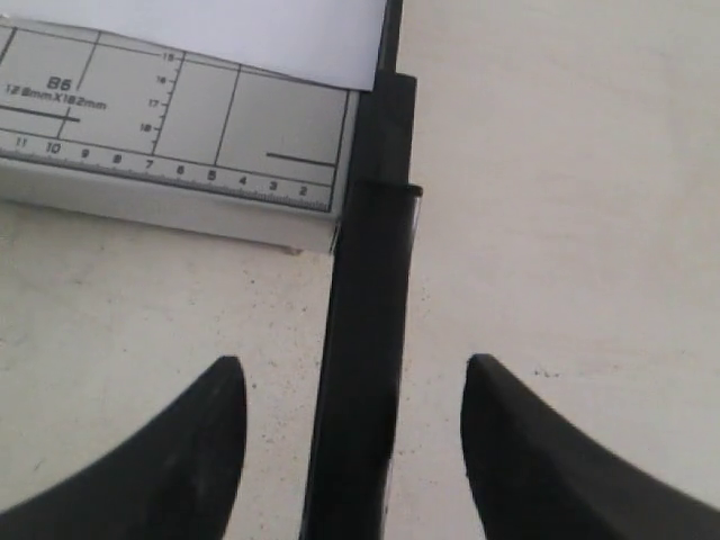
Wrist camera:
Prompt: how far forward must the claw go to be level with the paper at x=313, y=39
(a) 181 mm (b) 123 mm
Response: (b) 123 mm

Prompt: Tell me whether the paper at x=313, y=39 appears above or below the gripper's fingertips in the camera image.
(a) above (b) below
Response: (a) above

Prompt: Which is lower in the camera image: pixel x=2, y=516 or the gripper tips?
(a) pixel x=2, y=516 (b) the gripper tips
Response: (a) pixel x=2, y=516

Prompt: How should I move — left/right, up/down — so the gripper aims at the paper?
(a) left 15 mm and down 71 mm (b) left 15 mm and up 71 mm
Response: (b) left 15 mm and up 71 mm

